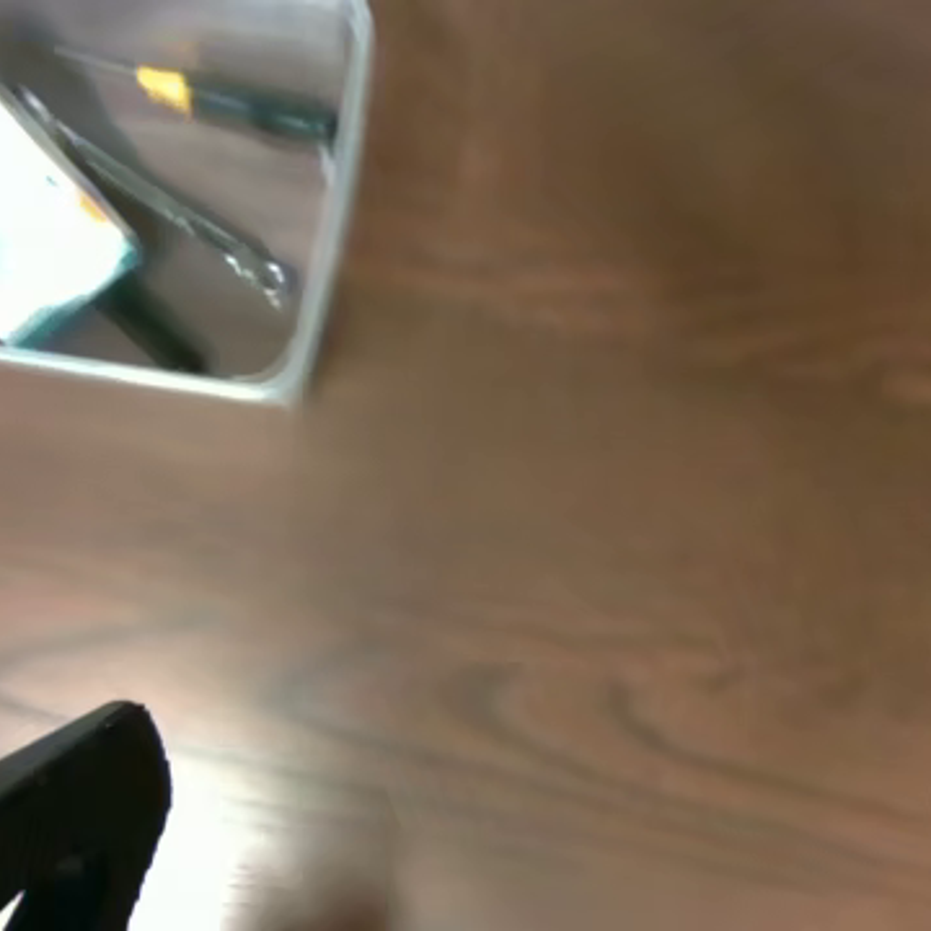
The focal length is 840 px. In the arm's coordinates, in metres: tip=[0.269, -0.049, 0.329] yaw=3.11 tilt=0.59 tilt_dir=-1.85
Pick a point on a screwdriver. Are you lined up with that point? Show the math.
Screwdriver: at (208, 99)
Spot straight below the gripper: (437, 623)
Offset right in the image ≈ -0.125 m
Offset up in the image ≈ 0.266 m
Image right, in the arm's axes = (cos(yaw), sin(yaw)) = (cos(3.11), sin(3.11)) = (-1.000, 0.032)
Image up, in the arm's axes = (-sin(yaw), cos(yaw)) = (-0.032, -1.000)
Move = offset right · image right + offset up · image up = -0.125 · (-1.000, 0.032) + 0.266 · (-0.032, -1.000) = (0.116, -0.270) m
New position = tip + move = (0.269, -0.049) + (0.116, -0.270) = (0.385, -0.319) m
Length of the move = √(0.116² + (-0.270)²) = 0.294 m
Lined up (within 0.02 m)? 0.294 ≥ 0.02, so no
